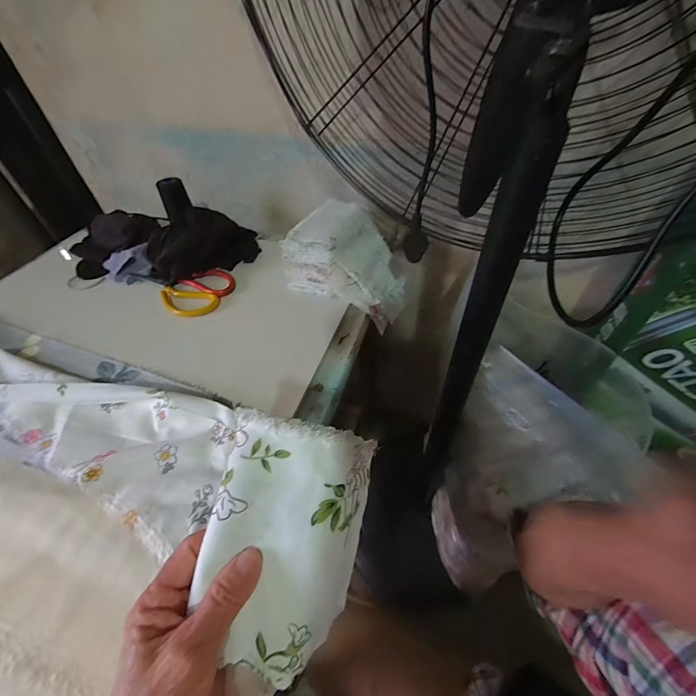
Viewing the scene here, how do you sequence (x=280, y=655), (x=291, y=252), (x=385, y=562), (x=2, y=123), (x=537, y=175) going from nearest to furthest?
(x=280, y=655), (x=537, y=175), (x=291, y=252), (x=385, y=562), (x=2, y=123)

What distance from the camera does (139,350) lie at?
45.4 centimetres

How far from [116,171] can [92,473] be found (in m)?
0.699

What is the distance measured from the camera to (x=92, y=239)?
60.4 cm

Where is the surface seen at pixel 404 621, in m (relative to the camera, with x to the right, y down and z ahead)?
(0.127, 0.618, 0.762)

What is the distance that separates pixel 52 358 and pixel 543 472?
703 millimetres

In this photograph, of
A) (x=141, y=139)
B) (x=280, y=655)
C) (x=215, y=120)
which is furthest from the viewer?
(x=141, y=139)

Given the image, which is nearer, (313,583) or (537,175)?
(313,583)

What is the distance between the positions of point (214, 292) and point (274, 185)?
0.831 feet

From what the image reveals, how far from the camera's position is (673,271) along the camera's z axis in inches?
15.63

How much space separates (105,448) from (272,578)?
25.7cm

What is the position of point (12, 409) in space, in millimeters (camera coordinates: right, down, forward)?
(-385, 71, 386)

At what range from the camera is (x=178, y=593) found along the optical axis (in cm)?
20.5

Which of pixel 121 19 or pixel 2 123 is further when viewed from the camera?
pixel 2 123

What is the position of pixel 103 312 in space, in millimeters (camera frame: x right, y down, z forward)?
(-370, -53, 509)

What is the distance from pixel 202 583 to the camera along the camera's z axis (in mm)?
202

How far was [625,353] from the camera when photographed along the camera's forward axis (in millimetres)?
474

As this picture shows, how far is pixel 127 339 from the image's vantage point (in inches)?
18.45

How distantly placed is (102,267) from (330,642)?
0.651 meters

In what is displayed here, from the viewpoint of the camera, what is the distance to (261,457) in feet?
0.728

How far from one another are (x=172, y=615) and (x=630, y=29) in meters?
0.611

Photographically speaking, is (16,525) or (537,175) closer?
(537,175)

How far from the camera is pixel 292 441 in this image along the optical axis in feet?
0.728
